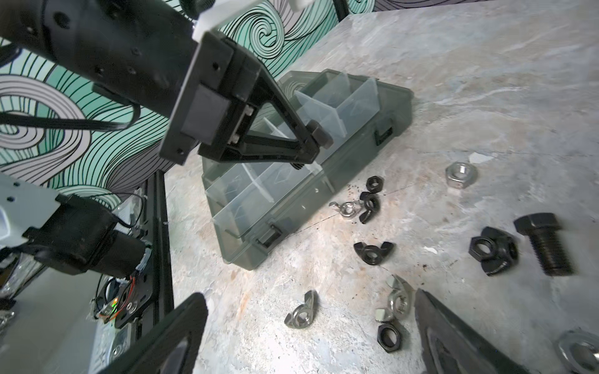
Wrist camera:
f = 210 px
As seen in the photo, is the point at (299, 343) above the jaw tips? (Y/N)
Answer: N
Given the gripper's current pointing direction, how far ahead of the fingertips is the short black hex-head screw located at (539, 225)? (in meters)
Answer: around 0.063 m
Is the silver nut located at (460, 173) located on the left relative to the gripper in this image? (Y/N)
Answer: N
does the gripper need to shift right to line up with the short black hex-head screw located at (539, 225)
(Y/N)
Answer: Y
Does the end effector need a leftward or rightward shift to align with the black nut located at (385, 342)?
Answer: right
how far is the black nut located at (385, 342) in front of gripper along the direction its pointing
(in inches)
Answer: around 1.4 in
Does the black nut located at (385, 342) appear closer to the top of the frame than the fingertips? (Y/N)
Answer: N
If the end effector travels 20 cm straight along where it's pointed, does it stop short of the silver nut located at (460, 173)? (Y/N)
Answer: N
